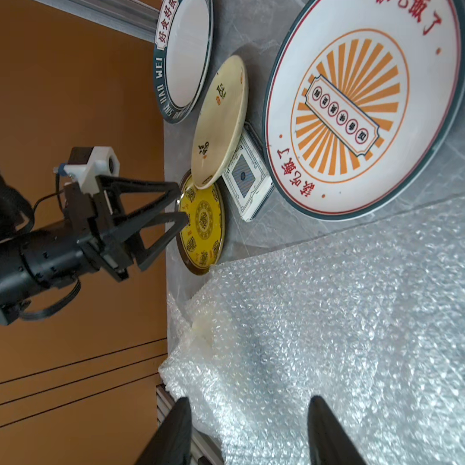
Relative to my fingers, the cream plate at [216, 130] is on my left.
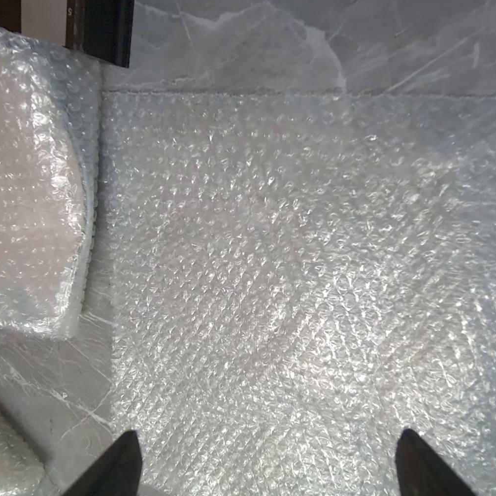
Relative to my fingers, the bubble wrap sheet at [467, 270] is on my right.
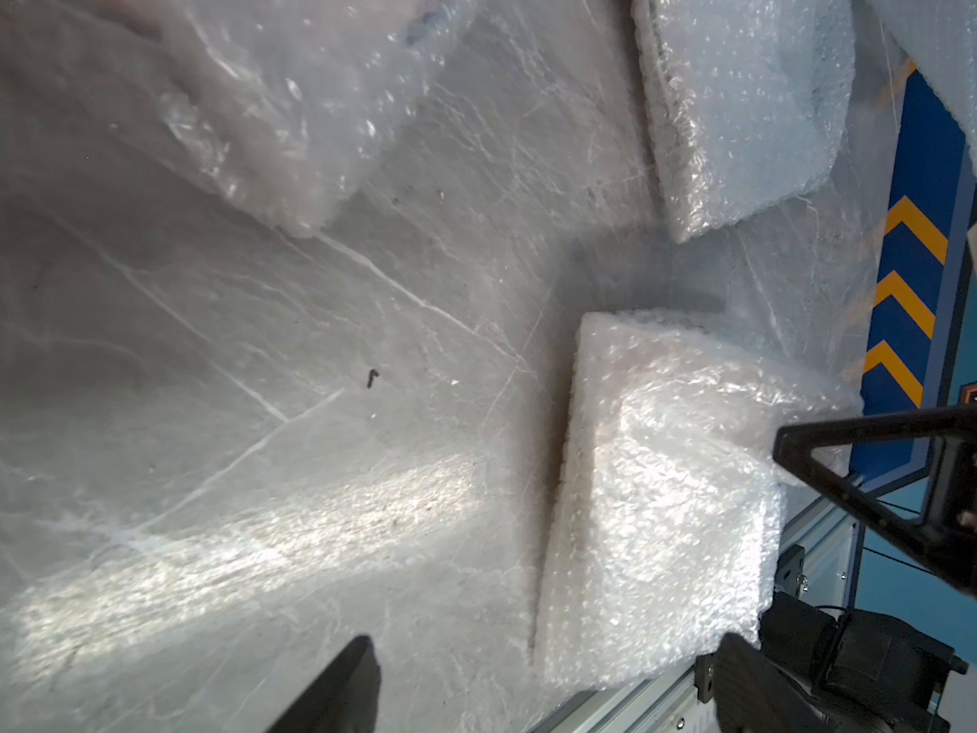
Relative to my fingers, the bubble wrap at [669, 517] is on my right.
